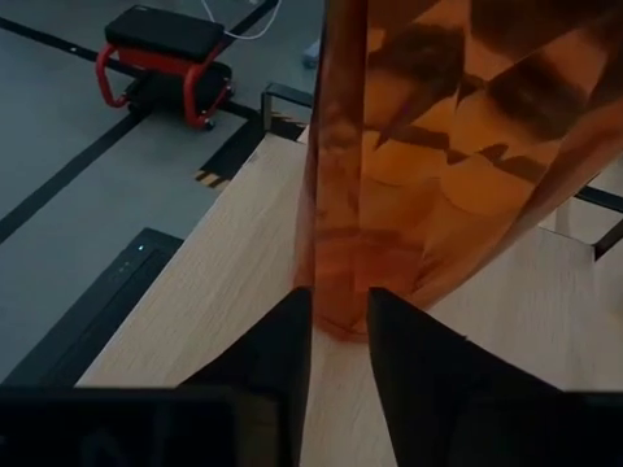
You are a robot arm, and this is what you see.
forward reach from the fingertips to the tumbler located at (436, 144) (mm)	13
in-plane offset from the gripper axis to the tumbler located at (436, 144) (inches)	0.9 to the right, 1.6 up
